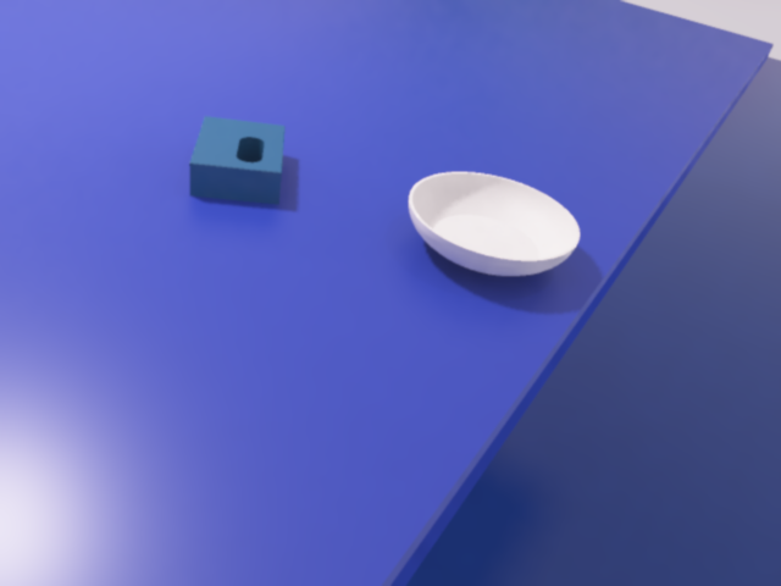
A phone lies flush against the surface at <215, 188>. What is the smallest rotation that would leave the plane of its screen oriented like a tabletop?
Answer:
approximately 90°
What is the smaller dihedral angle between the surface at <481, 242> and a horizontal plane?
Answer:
approximately 0°
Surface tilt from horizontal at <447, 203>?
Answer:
approximately 39°
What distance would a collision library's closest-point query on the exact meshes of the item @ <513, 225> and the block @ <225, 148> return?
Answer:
approximately 78 mm
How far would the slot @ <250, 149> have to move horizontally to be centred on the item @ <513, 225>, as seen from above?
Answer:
approximately 156 mm
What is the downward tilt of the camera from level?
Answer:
approximately 35°
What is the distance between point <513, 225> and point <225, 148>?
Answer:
approximately 188 mm
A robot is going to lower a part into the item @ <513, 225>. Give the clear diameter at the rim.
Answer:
approximately 99 mm
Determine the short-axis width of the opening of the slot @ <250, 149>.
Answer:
approximately 16 mm
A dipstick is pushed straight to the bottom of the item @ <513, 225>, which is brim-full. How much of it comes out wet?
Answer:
approximately 21 mm
